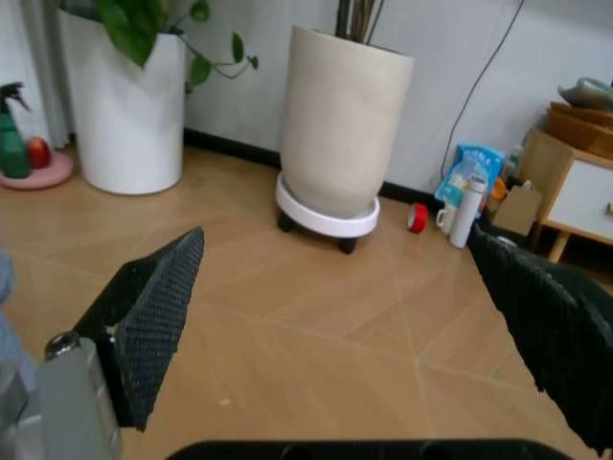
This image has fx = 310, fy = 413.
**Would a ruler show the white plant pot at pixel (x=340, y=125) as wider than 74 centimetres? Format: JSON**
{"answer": false}

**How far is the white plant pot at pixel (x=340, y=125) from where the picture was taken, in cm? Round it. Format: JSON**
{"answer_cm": 94}

